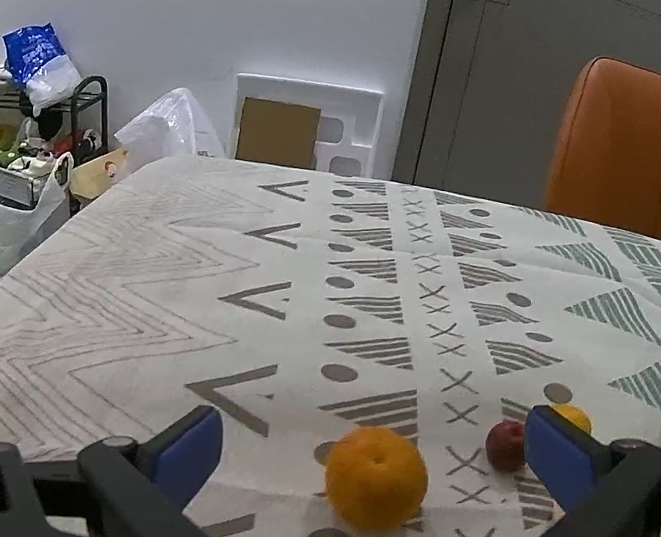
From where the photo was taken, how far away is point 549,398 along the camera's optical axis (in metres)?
0.283

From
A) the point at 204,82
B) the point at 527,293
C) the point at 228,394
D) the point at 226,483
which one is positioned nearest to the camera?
the point at 226,483

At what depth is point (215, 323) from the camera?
307 mm

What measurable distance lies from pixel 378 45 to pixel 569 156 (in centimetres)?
106.8

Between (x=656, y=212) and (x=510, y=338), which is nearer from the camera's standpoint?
(x=510, y=338)

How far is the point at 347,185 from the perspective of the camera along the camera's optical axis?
501mm

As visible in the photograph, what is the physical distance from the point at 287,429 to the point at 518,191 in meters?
1.646

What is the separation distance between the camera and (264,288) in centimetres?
34.3

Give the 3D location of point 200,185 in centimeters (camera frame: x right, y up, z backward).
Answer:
(-11.4, 7.2, -46.7)

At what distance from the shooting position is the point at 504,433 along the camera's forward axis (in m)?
0.240

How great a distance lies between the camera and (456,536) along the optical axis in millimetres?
209

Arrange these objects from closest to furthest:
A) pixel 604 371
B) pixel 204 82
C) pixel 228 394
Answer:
pixel 228 394, pixel 604 371, pixel 204 82

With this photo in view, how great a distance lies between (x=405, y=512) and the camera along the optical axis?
201 millimetres

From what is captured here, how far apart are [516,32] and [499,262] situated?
1.353 meters

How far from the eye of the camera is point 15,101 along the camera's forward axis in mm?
1550

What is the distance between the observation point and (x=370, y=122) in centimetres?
166.3

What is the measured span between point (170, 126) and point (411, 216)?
4.069 feet

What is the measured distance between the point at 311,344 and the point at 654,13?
170.4 cm

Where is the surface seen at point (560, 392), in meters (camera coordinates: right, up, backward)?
(0.130, -0.070, -0.287)

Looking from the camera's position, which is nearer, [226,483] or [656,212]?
[226,483]

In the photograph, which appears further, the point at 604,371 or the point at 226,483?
the point at 604,371

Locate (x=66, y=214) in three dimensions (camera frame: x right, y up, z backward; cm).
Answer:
(-81.4, 16.9, -154.4)

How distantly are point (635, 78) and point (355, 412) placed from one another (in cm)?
71.6
